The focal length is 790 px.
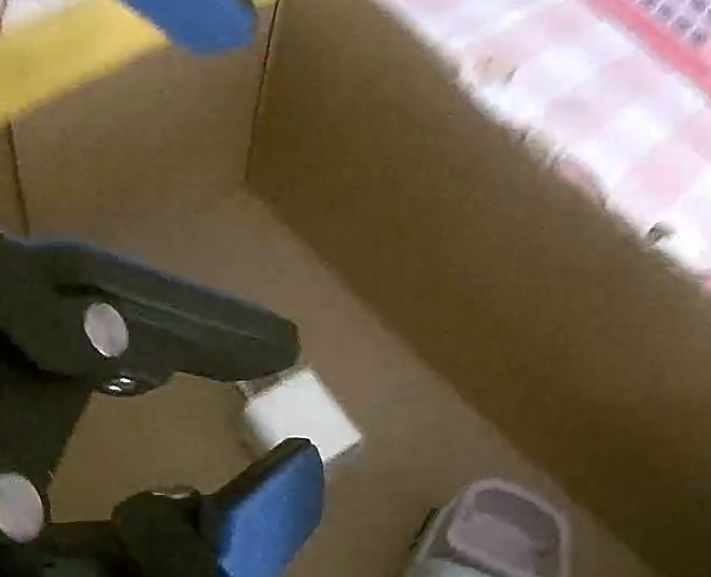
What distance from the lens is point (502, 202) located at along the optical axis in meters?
0.212

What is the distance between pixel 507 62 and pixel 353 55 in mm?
192

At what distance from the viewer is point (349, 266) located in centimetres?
28.8

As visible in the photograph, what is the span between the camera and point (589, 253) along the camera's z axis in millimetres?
199

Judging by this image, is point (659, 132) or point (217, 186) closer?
point (217, 186)

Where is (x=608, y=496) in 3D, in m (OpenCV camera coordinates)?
(0.080, 0.068, 0.244)

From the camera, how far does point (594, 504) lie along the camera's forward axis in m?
0.252

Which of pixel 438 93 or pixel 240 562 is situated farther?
pixel 438 93

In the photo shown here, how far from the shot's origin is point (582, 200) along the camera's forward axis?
0.192 metres

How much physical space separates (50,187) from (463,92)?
0.407 ft

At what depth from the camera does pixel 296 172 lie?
11.05 inches

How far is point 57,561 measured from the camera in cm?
8.3

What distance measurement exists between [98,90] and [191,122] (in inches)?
1.91

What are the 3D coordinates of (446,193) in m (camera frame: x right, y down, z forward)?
(0.026, -0.027, 0.227)

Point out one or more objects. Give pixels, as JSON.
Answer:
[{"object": "plug", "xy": [303, 422]}]

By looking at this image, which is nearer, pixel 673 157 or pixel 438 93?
pixel 438 93

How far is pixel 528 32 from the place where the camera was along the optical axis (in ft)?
1.360

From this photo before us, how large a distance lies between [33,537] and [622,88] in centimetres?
39.5
